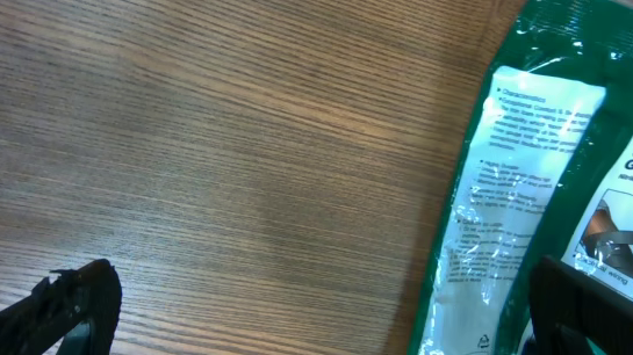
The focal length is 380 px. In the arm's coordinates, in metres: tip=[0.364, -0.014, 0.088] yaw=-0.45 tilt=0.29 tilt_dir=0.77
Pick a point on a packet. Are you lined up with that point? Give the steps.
Packet: pixel (591, 52)
Going straight down, the gripper lands at: (311, 176)
Error right in the image ≈ 0.139 m
Error up in the image ≈ 0.065 m
Image right, in the arm's axes = (cos(yaw), sin(yaw)) = (cos(-0.45), sin(-0.45)) = (0.900, -0.435)
Image up, in the arm's axes = (-sin(yaw), cos(yaw)) = (0.435, 0.900)
Move = error right * image right + error up * image up = 0.139 * (0.900, -0.435) + 0.065 * (0.435, 0.900) = (0.153, -0.002) m
New position = tip + move = (0.364, -0.014) + (0.153, -0.002) = (0.517, -0.016) m
Length of the move = sqrt(0.153^2 + (-0.002)^2) = 0.153 m
Lined up (within 0.02 m)? 0.153 >= 0.02, so no
